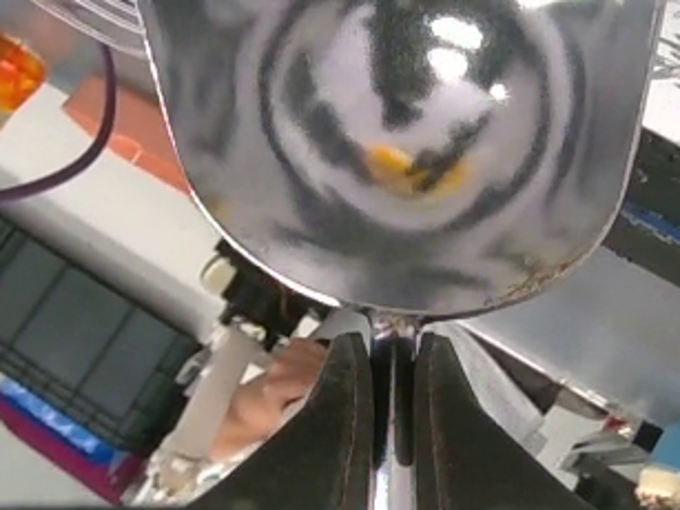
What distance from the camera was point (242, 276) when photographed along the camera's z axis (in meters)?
1.147

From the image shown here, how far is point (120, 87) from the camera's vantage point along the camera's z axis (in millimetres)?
732

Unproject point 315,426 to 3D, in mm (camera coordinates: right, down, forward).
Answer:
(-3, 19, 100)

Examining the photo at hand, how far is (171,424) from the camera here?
7.919 ft

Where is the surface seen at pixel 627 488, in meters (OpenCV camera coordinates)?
(0.332, 0.269, 0.983)

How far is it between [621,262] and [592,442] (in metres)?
0.652

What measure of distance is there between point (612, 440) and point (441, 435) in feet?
2.965

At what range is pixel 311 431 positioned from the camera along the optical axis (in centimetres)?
9.8

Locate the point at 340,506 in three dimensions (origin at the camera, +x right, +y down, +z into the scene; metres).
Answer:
(0.000, 0.022, 0.076)

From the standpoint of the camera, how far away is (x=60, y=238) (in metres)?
2.485

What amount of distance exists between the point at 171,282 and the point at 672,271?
6.959ft

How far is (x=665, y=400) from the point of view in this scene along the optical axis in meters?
0.640

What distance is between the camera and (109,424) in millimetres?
2311

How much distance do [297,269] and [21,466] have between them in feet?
8.828

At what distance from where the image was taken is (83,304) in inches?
94.44

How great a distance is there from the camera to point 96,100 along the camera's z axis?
0.733m
